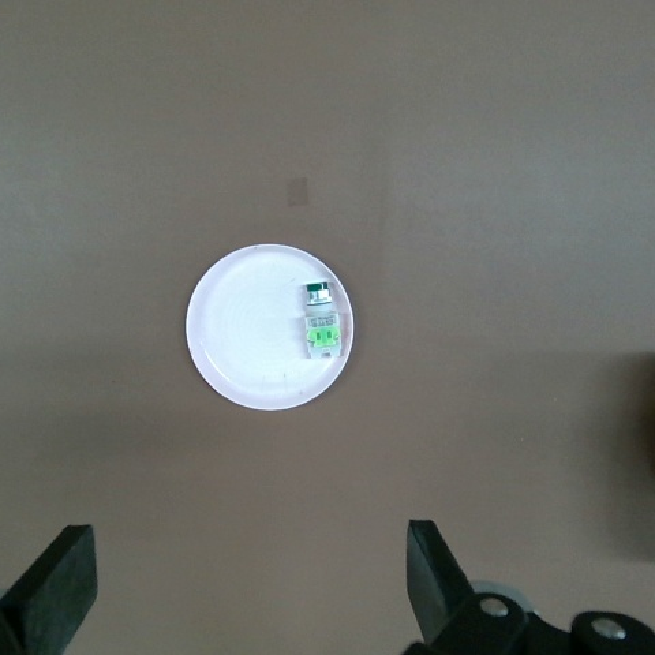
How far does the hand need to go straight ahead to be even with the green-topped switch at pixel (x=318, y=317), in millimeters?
415

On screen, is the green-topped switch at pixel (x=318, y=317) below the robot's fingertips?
no

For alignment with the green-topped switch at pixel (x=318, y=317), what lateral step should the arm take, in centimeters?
right 4.3

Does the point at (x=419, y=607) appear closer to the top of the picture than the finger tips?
no

